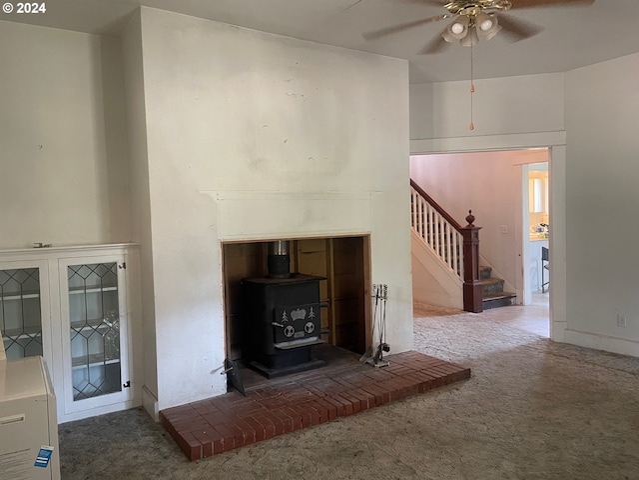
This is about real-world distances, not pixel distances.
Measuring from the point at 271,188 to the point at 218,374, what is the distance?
4.49ft

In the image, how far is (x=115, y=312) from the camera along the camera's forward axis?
3.34 m

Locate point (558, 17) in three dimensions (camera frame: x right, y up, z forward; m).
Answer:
(1.64, 1.53, 3.31)

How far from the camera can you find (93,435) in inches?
116

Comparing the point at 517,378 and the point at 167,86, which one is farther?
the point at 517,378

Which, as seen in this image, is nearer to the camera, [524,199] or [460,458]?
[460,458]

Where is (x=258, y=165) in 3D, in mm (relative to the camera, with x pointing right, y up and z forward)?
(-444, 538, 3486)

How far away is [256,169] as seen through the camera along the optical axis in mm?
3477

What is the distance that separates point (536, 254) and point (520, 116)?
4112 mm

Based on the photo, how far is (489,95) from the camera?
16.0 ft

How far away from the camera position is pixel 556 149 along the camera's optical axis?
479 cm

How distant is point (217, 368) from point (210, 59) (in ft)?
6.97

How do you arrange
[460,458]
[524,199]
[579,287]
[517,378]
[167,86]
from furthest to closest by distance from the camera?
[524,199] > [579,287] > [517,378] > [167,86] > [460,458]

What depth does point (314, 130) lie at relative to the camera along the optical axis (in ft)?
12.2

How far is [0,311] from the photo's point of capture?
10.0 ft

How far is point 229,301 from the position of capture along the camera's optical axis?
4.06 metres

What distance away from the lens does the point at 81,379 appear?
3.24 metres

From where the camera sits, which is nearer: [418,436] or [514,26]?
[418,436]

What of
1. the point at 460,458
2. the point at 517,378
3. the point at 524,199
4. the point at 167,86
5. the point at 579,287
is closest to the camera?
the point at 460,458

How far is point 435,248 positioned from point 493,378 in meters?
3.33

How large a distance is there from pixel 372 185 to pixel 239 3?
1.75 meters

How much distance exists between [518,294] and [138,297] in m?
5.54

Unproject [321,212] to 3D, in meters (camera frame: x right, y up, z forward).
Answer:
(0.02, 0.22, 3.78)
